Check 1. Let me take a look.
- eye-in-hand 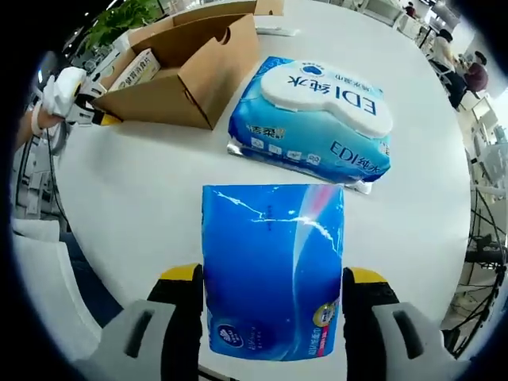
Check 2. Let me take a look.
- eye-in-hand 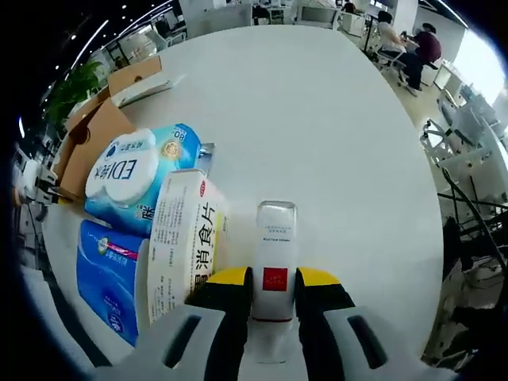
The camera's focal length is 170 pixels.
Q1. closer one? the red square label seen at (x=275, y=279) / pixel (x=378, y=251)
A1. red square label seen at (x=275, y=279)

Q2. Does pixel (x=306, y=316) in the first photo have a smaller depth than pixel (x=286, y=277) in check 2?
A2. Yep.

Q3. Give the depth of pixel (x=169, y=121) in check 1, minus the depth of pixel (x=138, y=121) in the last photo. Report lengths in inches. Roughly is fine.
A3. -3

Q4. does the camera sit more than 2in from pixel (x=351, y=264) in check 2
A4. Yep.

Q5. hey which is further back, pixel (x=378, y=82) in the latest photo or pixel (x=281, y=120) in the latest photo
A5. pixel (x=378, y=82) in the latest photo

